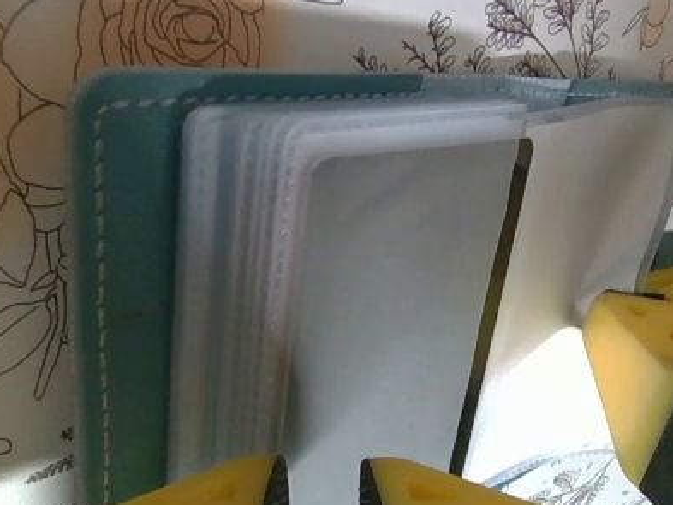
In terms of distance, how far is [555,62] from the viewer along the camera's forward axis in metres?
0.138

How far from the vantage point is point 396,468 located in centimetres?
8.5

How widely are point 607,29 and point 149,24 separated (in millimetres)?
105

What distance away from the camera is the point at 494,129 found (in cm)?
10.8

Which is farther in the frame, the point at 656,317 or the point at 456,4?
the point at 656,317

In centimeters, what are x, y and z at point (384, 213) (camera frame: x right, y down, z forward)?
(0.7, -0.6, 9.7)

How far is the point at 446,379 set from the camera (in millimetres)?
125

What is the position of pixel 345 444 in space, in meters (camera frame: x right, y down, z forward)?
(0.001, 0.031, 0.110)

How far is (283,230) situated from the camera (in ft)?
0.275

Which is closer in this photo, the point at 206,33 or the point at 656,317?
the point at 206,33

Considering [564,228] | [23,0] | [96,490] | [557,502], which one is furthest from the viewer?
[557,502]

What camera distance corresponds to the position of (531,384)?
15.7 centimetres

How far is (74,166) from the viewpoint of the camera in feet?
0.262

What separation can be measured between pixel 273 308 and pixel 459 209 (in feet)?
0.128

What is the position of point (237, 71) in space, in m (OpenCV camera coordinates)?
(-0.013, -0.024, 0.089)

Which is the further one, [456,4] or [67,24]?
[456,4]

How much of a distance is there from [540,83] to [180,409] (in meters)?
0.094

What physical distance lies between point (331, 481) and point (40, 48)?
79 millimetres

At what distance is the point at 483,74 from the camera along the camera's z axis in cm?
12.6

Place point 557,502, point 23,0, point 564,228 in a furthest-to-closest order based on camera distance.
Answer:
point 557,502
point 564,228
point 23,0

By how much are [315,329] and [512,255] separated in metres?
0.050

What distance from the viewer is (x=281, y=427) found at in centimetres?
9.6
